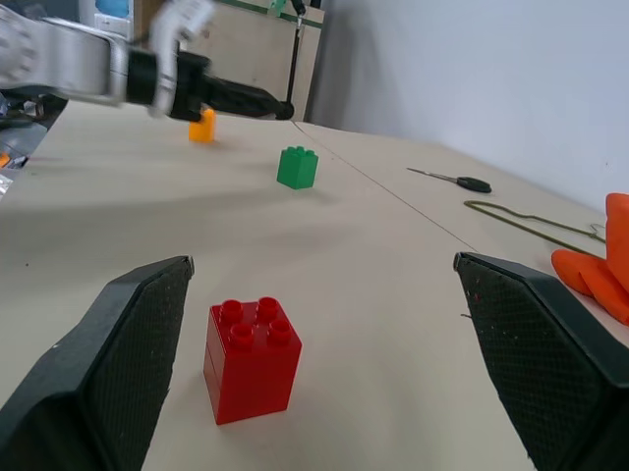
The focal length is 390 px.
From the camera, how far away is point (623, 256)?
0.993 feet

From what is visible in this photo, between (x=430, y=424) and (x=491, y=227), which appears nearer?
(x=430, y=424)

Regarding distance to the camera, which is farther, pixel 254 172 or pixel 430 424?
pixel 254 172

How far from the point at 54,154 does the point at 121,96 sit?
12.3 centimetres

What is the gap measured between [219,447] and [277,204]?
0.259 m

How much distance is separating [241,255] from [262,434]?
0.460 feet

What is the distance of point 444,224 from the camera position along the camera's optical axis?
16.65 inches

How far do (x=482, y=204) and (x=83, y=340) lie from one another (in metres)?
0.541

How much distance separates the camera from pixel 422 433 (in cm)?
16.4

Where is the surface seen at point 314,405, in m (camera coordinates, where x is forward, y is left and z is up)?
(0.169, -0.003, -0.075)

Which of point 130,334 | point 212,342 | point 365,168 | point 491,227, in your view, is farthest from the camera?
point 365,168

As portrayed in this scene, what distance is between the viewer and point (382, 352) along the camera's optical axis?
20.6 cm

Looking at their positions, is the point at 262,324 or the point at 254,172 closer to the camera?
the point at 262,324

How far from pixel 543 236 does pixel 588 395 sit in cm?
45.3

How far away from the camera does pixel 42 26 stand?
275 mm

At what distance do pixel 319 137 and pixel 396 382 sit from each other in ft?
1.920

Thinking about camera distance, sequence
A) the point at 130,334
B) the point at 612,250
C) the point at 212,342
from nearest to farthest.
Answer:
the point at 130,334
the point at 212,342
the point at 612,250

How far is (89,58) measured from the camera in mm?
294

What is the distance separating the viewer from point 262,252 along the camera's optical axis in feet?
0.927

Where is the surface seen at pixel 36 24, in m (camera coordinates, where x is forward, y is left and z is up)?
(0.273, 0.192, 0.150)

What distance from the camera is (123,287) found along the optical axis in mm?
76

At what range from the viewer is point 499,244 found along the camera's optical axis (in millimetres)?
397

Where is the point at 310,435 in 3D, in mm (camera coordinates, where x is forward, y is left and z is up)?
(156, -1, -81)
